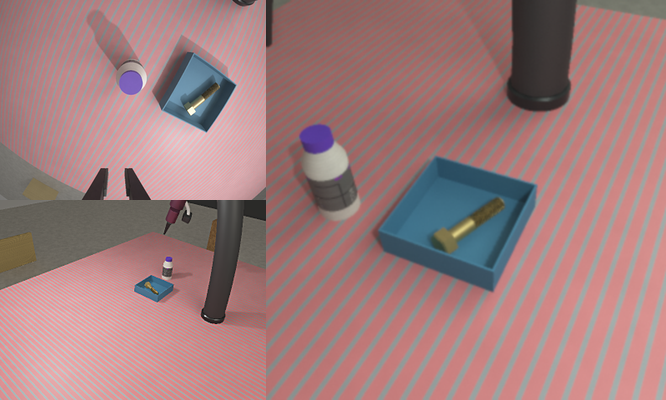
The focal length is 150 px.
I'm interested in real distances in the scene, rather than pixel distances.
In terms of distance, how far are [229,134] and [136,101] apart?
271mm

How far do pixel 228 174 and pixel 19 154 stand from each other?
723mm

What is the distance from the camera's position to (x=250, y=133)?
0.33 meters

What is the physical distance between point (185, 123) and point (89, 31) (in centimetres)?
27.9

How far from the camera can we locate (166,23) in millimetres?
247

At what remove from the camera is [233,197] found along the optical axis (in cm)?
45.8

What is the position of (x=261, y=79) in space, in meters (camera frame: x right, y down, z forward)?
(0.338, -0.049, 0.280)

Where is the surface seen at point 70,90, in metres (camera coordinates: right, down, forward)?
(-0.132, -0.021, 0.293)

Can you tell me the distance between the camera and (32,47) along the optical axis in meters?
0.26

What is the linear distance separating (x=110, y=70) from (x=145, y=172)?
0.28 meters

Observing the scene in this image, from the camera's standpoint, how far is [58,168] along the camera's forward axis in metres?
0.38

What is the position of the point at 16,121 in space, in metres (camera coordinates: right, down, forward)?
(-0.331, 0.064, 0.326)

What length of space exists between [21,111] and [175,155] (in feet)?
1.40

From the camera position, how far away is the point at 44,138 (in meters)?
0.34

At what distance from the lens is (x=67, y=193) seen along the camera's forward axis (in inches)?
68.39

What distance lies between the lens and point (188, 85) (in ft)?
0.94

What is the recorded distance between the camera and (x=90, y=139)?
336 millimetres
